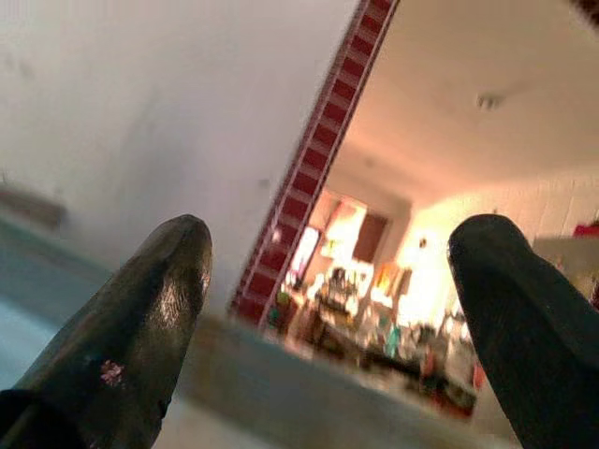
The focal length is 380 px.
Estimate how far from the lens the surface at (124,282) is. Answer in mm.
71 millimetres
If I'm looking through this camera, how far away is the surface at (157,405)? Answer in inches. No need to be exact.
3 inches
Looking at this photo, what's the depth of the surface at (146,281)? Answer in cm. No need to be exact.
7 centimetres
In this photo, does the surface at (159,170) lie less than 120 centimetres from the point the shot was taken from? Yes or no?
Yes
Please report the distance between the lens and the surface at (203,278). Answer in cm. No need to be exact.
9 centimetres
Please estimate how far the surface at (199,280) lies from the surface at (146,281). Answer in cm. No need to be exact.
2 centimetres
